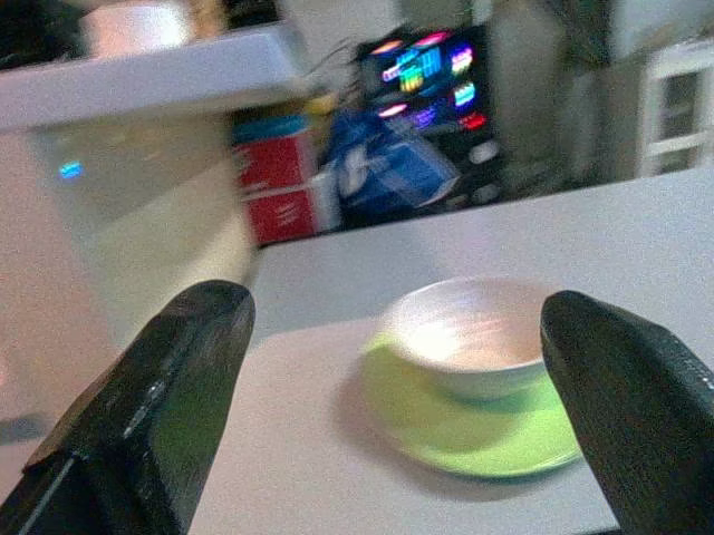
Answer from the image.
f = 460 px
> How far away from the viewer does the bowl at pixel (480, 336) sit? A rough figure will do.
409 mm.
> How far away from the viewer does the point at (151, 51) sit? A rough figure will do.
320 mm.
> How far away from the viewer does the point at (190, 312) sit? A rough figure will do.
79 mm.
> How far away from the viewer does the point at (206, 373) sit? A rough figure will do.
75 mm.
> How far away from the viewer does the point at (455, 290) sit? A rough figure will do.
429 mm.
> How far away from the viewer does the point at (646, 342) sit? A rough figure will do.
73 mm.
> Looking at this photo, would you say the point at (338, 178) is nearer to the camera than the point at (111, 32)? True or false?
False.
